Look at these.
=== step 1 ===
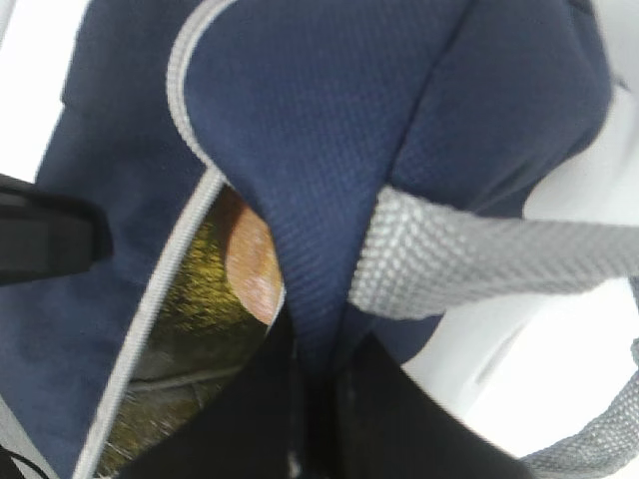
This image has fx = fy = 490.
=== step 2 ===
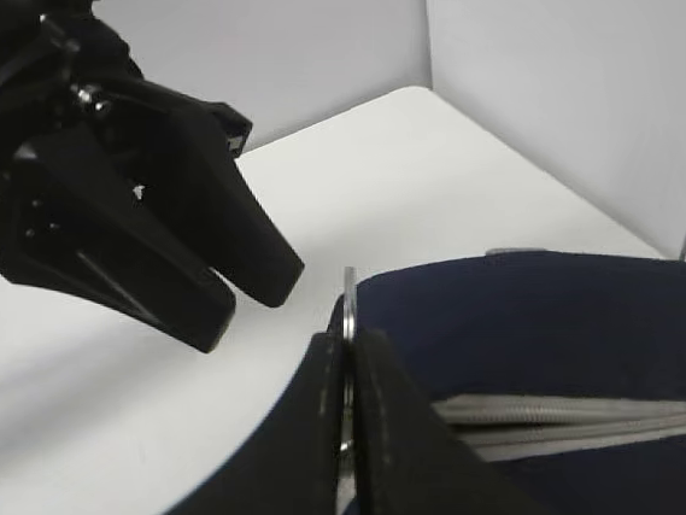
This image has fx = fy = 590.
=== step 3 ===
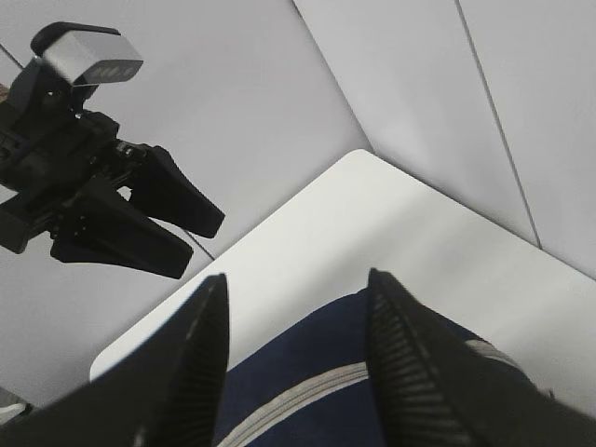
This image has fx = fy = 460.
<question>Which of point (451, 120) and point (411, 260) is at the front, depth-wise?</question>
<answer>Point (451, 120).</answer>
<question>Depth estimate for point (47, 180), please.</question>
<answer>264mm.</answer>
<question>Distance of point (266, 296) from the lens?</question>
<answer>663mm.</answer>
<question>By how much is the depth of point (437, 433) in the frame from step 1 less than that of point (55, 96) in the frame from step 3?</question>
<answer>206mm.</answer>
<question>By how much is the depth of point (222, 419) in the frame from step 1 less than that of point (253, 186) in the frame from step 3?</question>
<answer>717mm.</answer>
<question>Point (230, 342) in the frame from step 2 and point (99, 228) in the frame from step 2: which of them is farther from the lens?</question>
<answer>Point (230, 342) in the frame from step 2.</answer>
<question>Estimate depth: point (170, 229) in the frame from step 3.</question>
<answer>758mm.</answer>
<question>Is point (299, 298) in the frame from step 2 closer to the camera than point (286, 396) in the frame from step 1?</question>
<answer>Nope.</answer>
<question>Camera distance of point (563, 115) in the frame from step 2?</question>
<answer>531mm.</answer>
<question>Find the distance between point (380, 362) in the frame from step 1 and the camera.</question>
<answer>85mm.</answer>
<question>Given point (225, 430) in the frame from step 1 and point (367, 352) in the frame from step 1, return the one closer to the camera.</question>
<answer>Point (225, 430) in the frame from step 1.</answer>
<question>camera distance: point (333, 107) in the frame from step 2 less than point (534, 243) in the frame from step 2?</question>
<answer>Nope.</answer>
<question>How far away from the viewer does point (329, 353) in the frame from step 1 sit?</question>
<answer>87mm.</answer>
